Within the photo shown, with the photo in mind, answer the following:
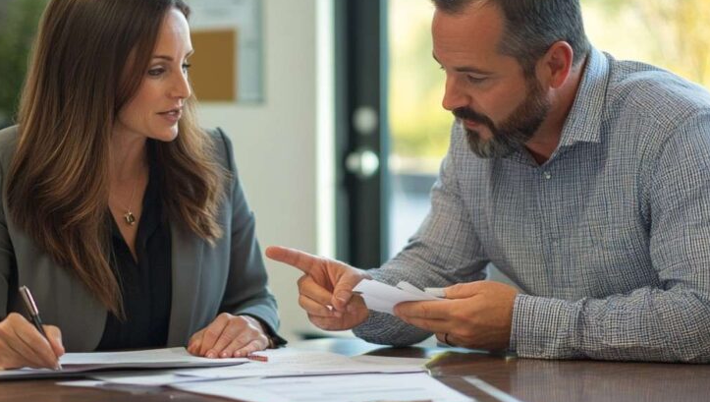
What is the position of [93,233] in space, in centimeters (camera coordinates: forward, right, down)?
(196, -42, 5)

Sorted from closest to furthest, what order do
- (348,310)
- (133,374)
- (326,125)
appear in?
(133,374) < (348,310) < (326,125)

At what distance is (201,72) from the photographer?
13.5ft

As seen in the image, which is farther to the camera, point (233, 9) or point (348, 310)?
point (233, 9)

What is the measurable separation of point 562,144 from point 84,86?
2.60ft

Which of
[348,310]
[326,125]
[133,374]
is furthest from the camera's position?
[326,125]

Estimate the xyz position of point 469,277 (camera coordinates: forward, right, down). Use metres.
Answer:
(2.12, 0.20, 0.13)

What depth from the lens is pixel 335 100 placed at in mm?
3950

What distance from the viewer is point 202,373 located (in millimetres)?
1579

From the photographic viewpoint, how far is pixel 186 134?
214cm

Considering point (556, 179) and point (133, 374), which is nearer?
point (133, 374)

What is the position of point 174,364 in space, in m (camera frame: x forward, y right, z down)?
(1.63, -0.24, 0.22)

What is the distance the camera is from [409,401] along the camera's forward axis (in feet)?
4.45

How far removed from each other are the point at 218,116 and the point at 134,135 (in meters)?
2.00

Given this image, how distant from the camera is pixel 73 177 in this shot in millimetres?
1991

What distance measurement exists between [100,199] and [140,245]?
0.35ft

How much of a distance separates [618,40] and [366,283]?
2.13 meters

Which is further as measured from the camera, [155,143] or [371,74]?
[371,74]

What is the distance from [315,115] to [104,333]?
6.53ft

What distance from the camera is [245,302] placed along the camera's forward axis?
7.06ft

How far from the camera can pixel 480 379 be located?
1.52 m

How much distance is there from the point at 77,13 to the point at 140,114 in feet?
0.65

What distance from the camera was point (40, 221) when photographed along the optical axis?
193cm
